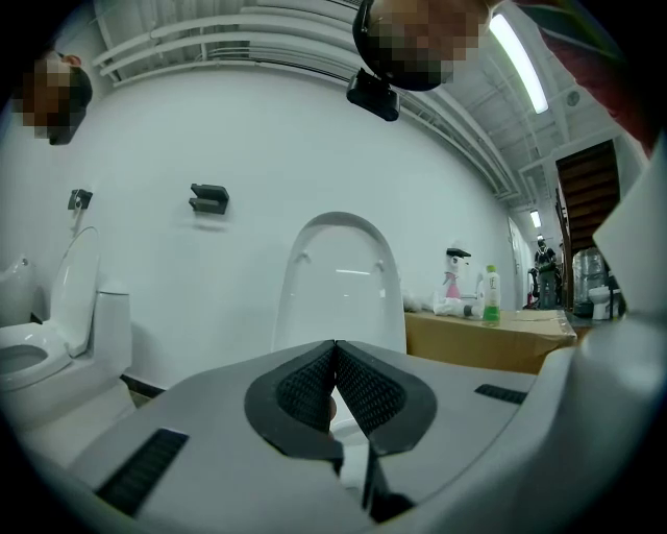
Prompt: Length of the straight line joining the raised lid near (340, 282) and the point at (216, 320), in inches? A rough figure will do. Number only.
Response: 24

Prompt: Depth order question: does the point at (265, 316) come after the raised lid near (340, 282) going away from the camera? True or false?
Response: True.

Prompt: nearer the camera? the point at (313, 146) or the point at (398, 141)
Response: point at (313, 146)

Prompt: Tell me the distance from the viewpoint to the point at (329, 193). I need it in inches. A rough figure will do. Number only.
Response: 35

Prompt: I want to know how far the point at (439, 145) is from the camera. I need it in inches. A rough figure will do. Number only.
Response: 62

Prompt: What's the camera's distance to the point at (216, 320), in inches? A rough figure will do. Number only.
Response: 23

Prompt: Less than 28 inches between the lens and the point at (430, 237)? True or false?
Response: False.

